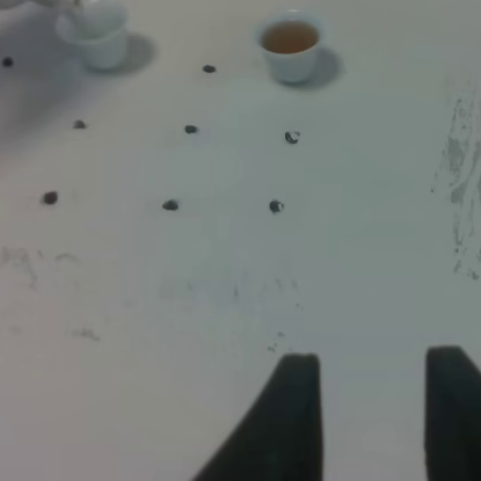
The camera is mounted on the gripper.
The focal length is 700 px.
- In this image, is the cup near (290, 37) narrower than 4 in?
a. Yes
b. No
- a.
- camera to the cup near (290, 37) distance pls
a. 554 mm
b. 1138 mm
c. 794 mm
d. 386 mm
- a.
